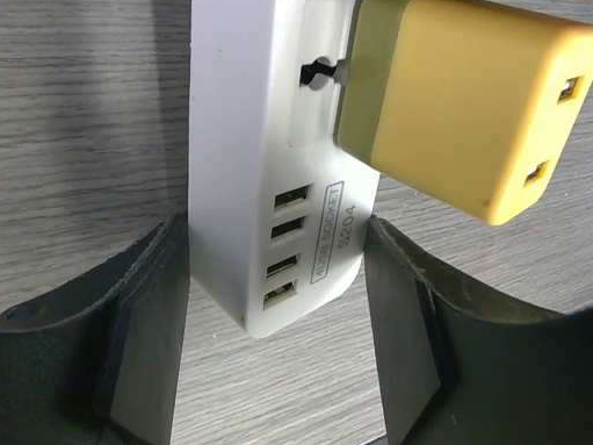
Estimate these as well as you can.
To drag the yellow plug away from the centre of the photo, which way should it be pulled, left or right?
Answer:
right
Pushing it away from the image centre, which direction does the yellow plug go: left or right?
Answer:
right
